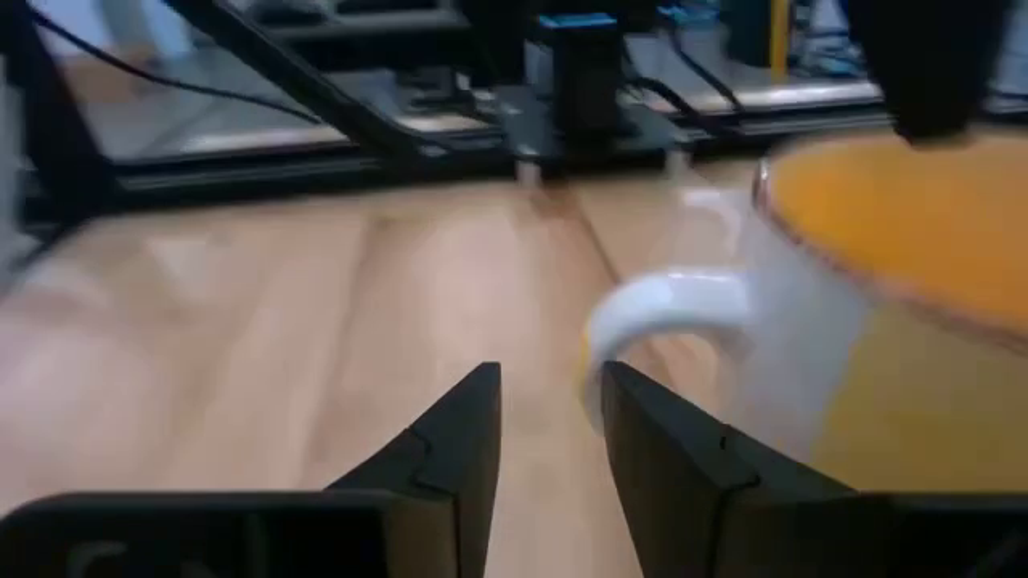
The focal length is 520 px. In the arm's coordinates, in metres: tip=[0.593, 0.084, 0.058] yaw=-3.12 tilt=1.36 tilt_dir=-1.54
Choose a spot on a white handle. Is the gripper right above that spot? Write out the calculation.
White handle: pixel (659, 321)
Going straight down, the gripper lands at: (560, 561)
Gap right in the picture ≈ 0.020 m
Gap up in the picture ≈ 0.005 m
Picture right, in the arm's axes = (cos(yaw), sin(yaw)) = (cos(-3.12), sin(-3.12)) = (-1.000, -0.022)
Picture up, in the arm's axes = (-sin(yaw), cos(yaw)) = (0.022, -1.000)
Move = gap right × picture right + gap up × picture up = 0.020 × (-1.000, -0.022) + 0.005 × (0.022, -1.000) = (-0.020, -0.005) m
Target = tip + move = (0.593, 0.084) + (-0.020, -0.005) = (0.573, 0.079) m
Distance to move = √((-0.020)² + (-0.005)²) = 0.021 m
Lined up (within 0.02 m)? 0.021 ≥ 0.02, so no
